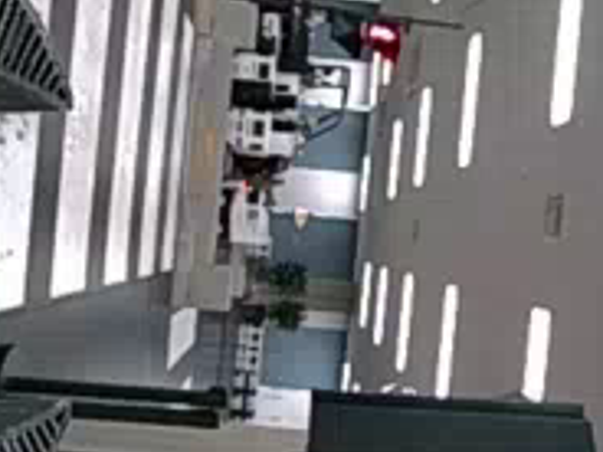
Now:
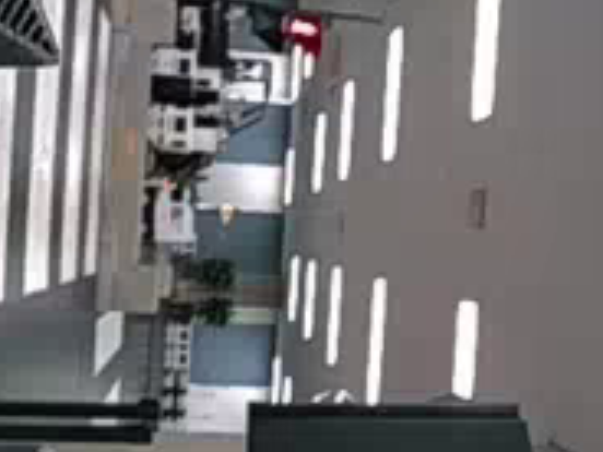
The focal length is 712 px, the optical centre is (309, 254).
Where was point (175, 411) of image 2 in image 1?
[244, 411]
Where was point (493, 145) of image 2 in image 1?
[572, 151]
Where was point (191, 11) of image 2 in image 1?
[272, 17]
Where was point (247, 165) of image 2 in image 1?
[323, 170]
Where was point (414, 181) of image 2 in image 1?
[490, 188]
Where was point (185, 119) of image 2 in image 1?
[263, 123]
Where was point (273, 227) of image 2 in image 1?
[347, 233]
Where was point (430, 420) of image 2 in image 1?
[494, 415]
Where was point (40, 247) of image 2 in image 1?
[121, 241]
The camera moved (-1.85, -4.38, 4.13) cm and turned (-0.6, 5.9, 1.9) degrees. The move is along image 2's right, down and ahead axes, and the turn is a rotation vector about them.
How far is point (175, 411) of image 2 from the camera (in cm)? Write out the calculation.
In image 1: (244, 411)
Lens distortion: small
Corrected for the turn = (244, 411) rotated by (0.6, -5.9, -1.9) degrees = (175, 409)
Parallax in y = 409 - 411 = -2 px, too small to triangulate
Depth ~ 1134.6 cm
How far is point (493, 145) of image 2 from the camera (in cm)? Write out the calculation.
In image 1: (572, 151)
Lens distortion: small
Corrected for the turn = (572, 151) rotated by (0.6, -5.9, -1.9) degrees = (488, 140)
Parallax in x = 488 - 493 = -5 px, too small to triangulate
Depth ~ 424.6 cm
